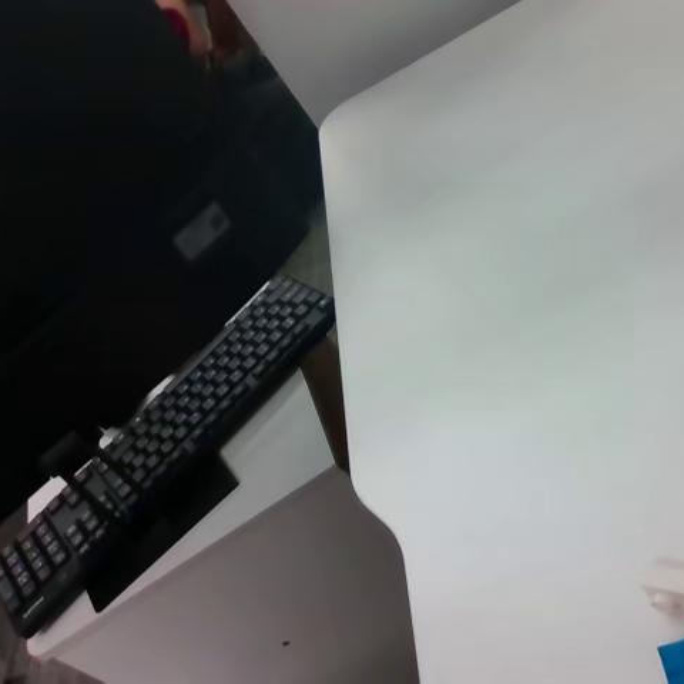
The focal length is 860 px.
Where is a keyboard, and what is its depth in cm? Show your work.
Location: (234, 374)
Edges: (5, 608), (313, 289)
Apparent span = √((313 − 5)² + (608 − 289)²) = 443 px
Physical span ≈ 41.7 cm
Depth = focal length × physical span ÷ apparent span = 860 × 41.7 ÷ 443 = 81.0 cm
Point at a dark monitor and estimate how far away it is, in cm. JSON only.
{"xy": [143, 220], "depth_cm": 71.3}
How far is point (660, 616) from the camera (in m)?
0.340
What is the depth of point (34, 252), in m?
0.669
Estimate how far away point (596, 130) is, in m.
0.544
